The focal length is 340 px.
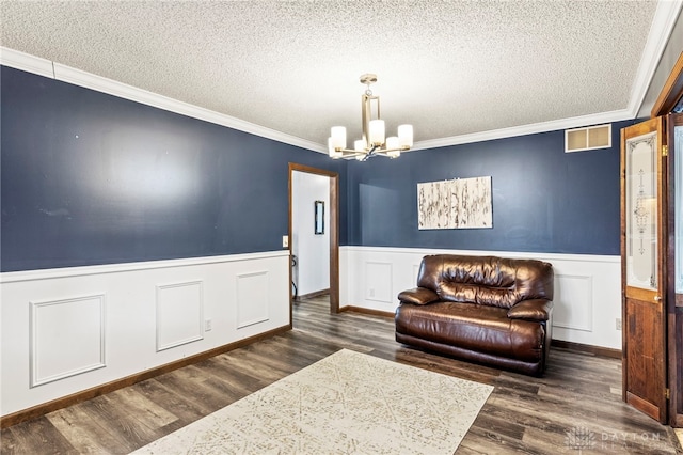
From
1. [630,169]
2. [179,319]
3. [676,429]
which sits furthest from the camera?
[179,319]

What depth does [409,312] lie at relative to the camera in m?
3.75

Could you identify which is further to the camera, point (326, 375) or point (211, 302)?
point (211, 302)

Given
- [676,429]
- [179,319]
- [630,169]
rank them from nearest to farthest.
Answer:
[676,429]
[630,169]
[179,319]

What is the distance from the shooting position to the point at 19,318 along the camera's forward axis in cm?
241

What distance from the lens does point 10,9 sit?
1904 millimetres

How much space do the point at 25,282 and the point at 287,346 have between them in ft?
7.88

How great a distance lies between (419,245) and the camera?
5.00 m

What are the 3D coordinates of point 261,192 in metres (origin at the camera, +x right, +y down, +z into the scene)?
(-0.98, -0.43, 4.25)

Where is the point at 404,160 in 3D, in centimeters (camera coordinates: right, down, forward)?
(95, -100, 513)

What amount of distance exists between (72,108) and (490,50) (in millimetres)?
3163

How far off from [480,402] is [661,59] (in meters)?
2.68

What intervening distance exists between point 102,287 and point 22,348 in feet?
2.00

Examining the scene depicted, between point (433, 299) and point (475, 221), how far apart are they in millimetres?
1277

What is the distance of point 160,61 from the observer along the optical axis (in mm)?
2518

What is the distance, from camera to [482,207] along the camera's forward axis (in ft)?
14.6

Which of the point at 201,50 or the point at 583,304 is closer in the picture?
the point at 201,50

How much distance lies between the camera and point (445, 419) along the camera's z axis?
2.37 meters

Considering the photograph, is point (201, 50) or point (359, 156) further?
point (359, 156)

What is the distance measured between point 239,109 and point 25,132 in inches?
67.7

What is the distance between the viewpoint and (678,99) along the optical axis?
234 centimetres

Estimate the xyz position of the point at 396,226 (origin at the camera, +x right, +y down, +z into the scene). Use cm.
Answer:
(84, -1, 522)

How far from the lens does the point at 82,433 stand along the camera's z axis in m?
2.28
